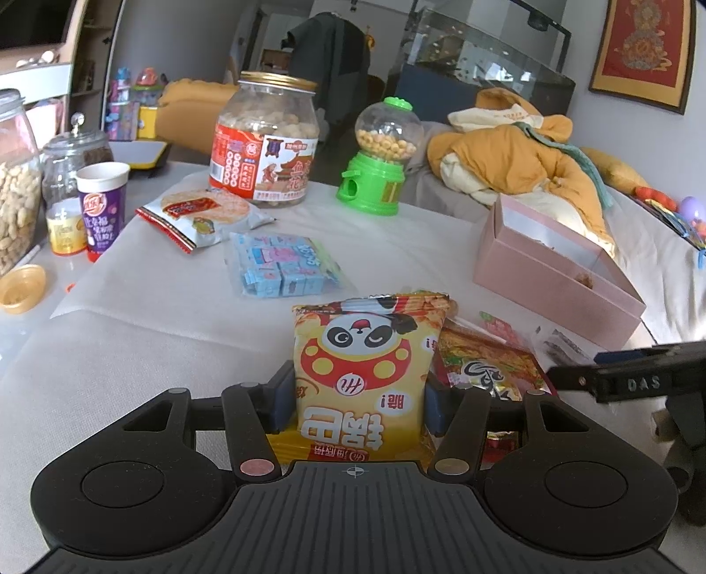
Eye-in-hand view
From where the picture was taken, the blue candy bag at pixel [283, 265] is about 219 mm away.
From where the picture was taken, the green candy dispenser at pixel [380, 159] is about 377 mm away.
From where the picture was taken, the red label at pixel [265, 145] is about 288 mm away.
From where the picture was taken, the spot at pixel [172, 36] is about 2205 mm away.
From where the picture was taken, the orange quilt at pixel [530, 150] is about 937 mm away.
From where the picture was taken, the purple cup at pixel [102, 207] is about 312 mm away.
